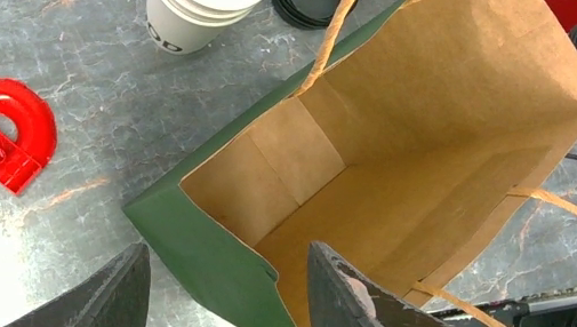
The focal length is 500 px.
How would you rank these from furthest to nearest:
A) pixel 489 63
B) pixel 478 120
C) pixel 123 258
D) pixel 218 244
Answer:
pixel 478 120 > pixel 489 63 > pixel 218 244 > pixel 123 258

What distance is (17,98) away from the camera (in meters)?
0.397

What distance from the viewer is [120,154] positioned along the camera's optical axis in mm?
435

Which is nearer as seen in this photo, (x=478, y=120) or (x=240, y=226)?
(x=478, y=120)

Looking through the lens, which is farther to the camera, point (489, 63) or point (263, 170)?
point (263, 170)

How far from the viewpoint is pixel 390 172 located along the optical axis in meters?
0.410

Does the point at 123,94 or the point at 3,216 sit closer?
the point at 3,216

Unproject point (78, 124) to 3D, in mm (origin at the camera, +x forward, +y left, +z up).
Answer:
(423, 187, 35)

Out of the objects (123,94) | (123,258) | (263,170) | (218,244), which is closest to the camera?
(123,258)

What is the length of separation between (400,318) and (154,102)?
40.0cm

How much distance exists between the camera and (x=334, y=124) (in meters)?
0.492

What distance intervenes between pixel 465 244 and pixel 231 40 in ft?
1.078

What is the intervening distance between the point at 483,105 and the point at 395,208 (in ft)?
0.272

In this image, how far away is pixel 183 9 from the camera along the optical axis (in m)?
0.348

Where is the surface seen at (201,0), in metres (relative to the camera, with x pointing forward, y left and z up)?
(0.328, 0.058, 0.108)

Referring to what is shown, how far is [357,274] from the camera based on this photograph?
0.377 feet

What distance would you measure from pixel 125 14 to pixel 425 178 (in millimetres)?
305

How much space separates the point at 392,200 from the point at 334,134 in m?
0.168

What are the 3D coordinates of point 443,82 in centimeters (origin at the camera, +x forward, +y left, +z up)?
(33.7, -9.9, 5.2)

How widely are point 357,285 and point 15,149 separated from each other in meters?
0.371

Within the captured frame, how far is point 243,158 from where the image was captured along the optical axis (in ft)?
1.570

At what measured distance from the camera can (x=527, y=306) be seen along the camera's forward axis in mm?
607

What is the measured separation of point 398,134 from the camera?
1.374ft
